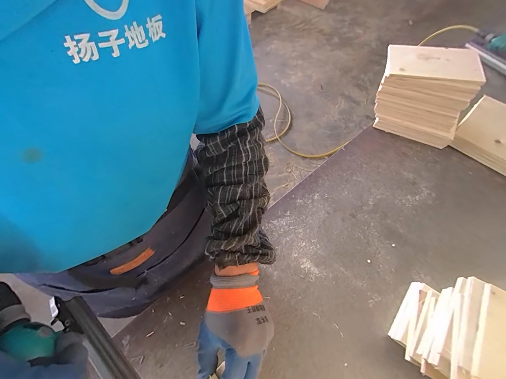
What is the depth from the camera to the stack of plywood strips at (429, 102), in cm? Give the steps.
Edges: (380, 81), (485, 81)
Real size across the view ~ 26.4 cm
Apparent size = 485 - 380 = 105 px
Focal length ~ 230 px
Distance = focal length * real size / apparent size = 230 * 26.4 / 105 = 57.8 cm
